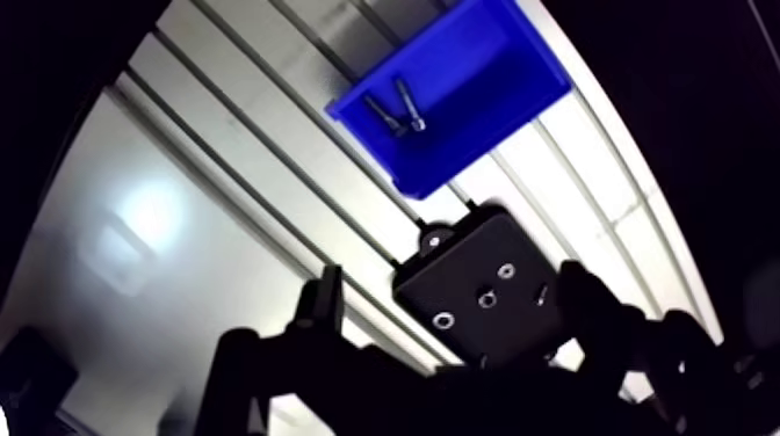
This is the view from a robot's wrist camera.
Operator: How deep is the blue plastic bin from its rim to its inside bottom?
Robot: around 7.2 cm
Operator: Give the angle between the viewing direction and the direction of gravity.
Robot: around 24 degrees
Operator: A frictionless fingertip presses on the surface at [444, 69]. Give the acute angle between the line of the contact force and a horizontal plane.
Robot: around 87 degrees
